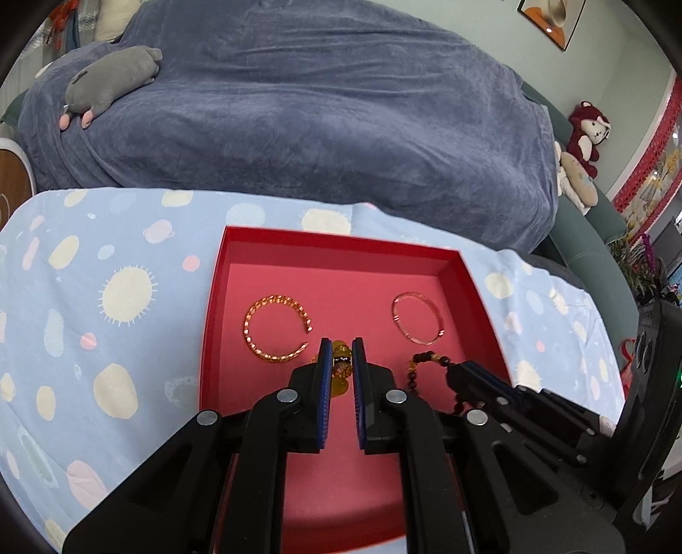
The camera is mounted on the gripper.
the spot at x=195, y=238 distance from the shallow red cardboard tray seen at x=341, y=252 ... 15.5 centimeters
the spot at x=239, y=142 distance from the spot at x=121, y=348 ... 59.0 centimeters
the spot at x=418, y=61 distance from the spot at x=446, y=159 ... 53.4 centimeters
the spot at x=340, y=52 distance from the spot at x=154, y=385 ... 111.5 centimeters
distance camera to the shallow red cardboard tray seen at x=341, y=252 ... 24.6 centimeters
